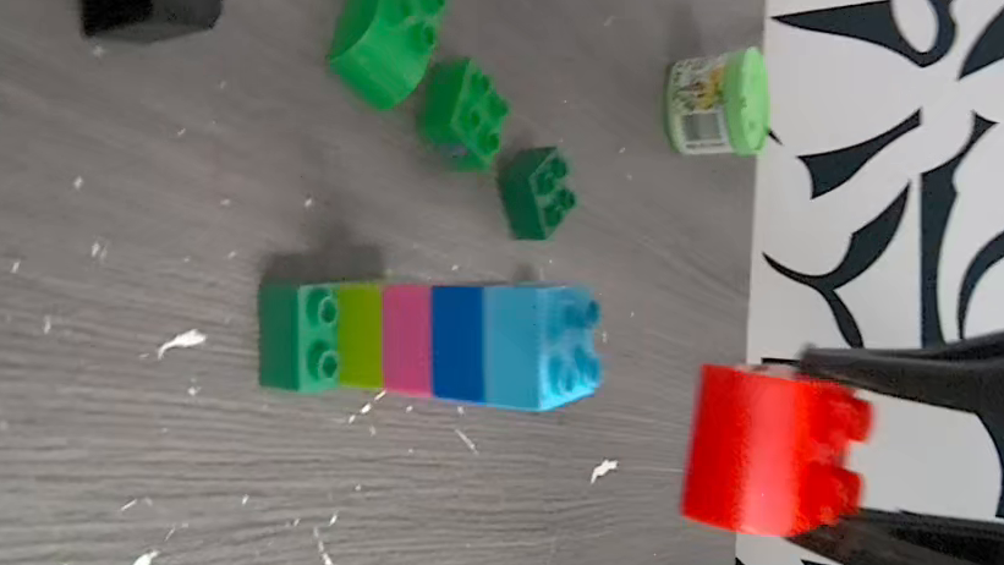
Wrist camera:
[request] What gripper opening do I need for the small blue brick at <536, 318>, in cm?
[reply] 3.4 cm
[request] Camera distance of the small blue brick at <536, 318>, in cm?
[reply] 22.6 cm
